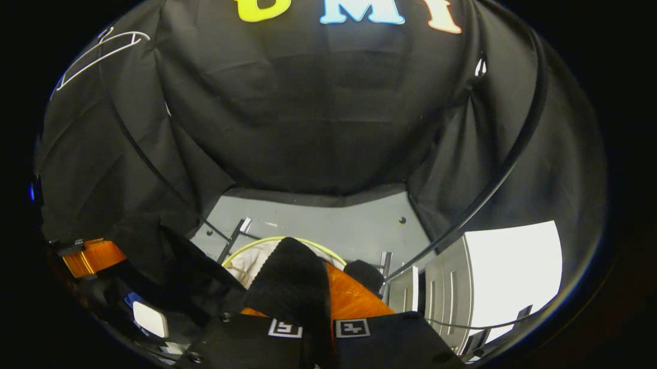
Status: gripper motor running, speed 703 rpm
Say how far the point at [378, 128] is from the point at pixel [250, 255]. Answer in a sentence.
They're about 30.9 inches apart.
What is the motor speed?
The motor speed is 703 rpm.
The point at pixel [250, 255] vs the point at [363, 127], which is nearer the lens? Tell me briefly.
The point at pixel [250, 255].
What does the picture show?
It shows a fisheye view of a black-draped area with bright letters at the top and a dark and orange gripper at the bottom.
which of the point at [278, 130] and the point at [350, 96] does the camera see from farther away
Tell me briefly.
The point at [278, 130], by depth.
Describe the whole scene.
A wide fisheye view looks into a space lined with black fabric, with colourful letters along the top and a grey surface beyond. Dark gripper parts with orange pieces and square black-and-white markers sit at the bottom. A white panel stands to the right, and a curved yellow-green edge shows behind the gripper.
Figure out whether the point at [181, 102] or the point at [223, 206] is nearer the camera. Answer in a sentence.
That would be the point at [181, 102].
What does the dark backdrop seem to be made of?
Black fabric
